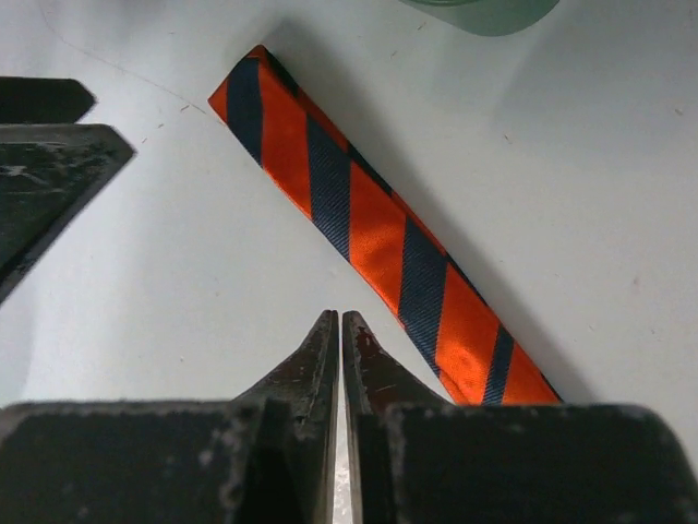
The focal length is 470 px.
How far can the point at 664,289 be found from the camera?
0.171 m

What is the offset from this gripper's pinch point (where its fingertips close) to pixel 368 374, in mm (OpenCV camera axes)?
(7, 4, -58)

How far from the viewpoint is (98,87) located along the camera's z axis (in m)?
0.267

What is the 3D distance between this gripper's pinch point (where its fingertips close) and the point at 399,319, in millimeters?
65

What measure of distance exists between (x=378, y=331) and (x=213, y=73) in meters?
0.152

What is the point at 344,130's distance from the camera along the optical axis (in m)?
0.210

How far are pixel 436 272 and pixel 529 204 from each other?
0.148 feet

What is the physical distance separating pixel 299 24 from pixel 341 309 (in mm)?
132

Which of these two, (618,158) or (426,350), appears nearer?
(618,158)

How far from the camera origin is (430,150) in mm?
197

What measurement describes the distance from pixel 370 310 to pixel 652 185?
123mm

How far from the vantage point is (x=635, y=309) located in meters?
0.177

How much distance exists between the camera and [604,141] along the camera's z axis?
0.170 metres

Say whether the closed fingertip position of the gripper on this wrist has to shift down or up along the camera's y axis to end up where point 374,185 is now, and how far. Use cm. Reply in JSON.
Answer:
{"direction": "up", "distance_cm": 5.0}

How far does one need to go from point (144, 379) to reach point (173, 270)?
83mm

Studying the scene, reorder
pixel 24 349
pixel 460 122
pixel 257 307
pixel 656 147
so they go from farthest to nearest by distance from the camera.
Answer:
pixel 24 349 → pixel 257 307 → pixel 460 122 → pixel 656 147

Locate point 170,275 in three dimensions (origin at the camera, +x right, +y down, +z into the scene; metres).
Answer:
(-0.105, 0.008, 0.273)

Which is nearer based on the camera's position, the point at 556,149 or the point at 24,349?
the point at 556,149

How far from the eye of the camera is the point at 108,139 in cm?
14.3

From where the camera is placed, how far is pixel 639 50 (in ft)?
0.526

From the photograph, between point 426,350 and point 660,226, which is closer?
point 660,226

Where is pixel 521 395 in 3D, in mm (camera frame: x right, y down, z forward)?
(71, 55, 193)

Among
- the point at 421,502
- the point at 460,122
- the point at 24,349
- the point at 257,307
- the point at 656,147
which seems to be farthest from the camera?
the point at 24,349

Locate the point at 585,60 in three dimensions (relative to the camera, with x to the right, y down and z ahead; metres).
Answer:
(0.084, -0.072, 0.167)

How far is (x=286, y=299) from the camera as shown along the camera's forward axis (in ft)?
0.794

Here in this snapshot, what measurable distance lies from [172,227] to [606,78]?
22.0cm

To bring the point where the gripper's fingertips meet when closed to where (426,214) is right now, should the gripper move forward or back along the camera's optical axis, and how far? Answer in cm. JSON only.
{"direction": "forward", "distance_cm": 5.3}
